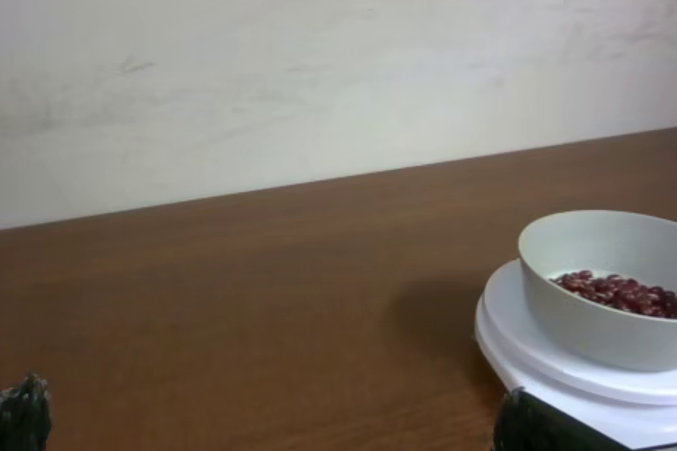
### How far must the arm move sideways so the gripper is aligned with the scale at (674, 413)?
Right by 21.2 centimeters.

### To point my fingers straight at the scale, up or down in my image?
Down.

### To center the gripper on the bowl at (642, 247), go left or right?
Right.

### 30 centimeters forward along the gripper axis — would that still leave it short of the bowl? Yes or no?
No.

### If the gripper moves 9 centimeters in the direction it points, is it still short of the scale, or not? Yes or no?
Yes.

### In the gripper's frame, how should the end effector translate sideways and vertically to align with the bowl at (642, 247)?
Right by 24.1 centimeters, down by 7.0 centimeters.

